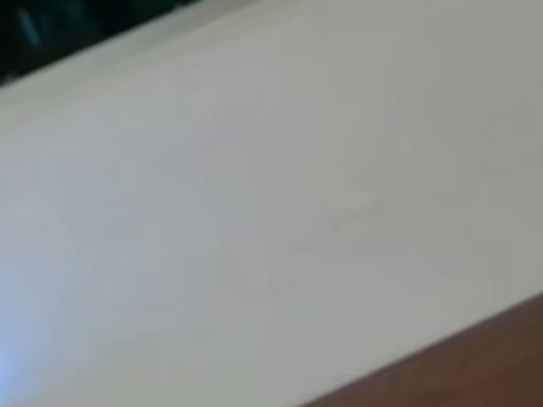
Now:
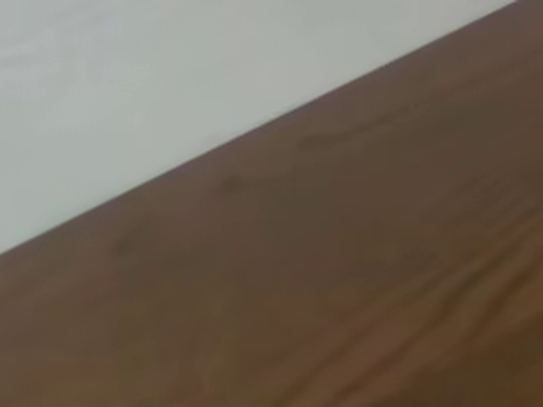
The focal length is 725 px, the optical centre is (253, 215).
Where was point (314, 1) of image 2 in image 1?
[430, 260]
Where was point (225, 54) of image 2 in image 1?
[350, 306]
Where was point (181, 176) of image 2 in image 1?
out of view
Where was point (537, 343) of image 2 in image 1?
out of view
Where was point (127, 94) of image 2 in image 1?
[262, 341]
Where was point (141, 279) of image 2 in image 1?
out of view
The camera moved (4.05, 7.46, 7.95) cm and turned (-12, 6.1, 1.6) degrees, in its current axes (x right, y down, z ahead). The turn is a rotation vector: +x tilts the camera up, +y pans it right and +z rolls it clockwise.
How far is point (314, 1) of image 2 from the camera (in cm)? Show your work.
In image 1: (430, 260)
Lens distortion: small
Without the rotation = (430, 260) rotated by (12, -6.1, -1.6) degrees = (350, 104)
Disparity in y = 104 − 1 = 103 px
Pixels from centre = 104 − 215 = -111 px
Depth = (focal length × move down − pixels from centre × move ahead) / disparity = (725 × 7.46 − (-111) × 7.95) / 103 = (5408.5 − (-882.45)) / 103 = 6290.95 / 103 = 61.1 cm
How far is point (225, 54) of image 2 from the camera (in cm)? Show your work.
In image 1: (350, 306)
Lens distortion: small
Without the rotation = (350, 306) rotated by (12, -6.1, -1.6) degrees = (272, 152)
Disparity in y = 152 − 54 = 98 px
Pixels from centre = 152 − 215 = -63 px
Depth = (focal length × move down − pixels from centre × move ahead) / disparity = (725 × 7.46 − (-63) × 7.95) / 98 = (5408.5 − (-500.85)) / 98 = 5909.35 / 98 = 60.3 cm
